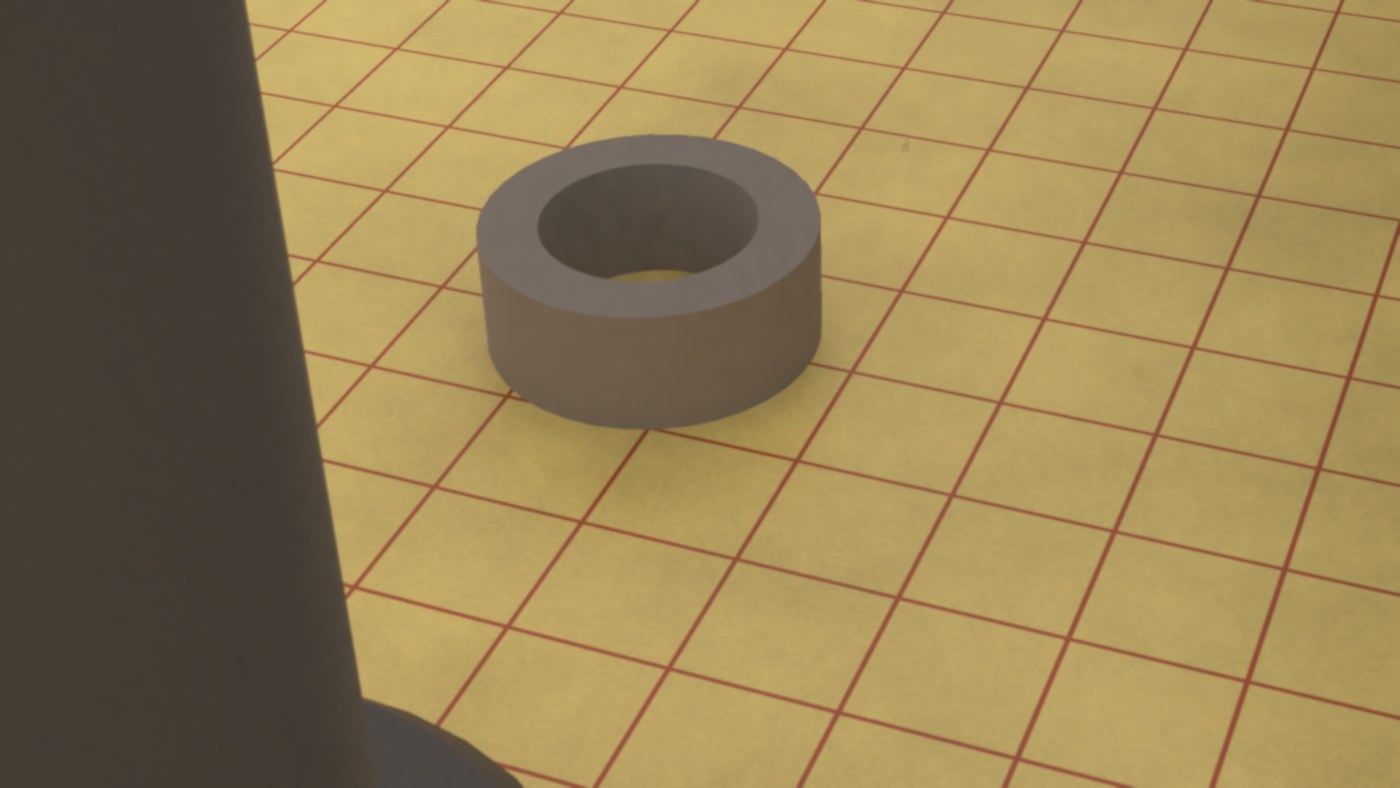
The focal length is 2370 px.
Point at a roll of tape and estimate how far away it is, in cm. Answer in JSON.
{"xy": [652, 328], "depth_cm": 32.1}
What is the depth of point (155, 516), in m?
0.157
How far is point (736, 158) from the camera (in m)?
0.354
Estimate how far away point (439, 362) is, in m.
0.347
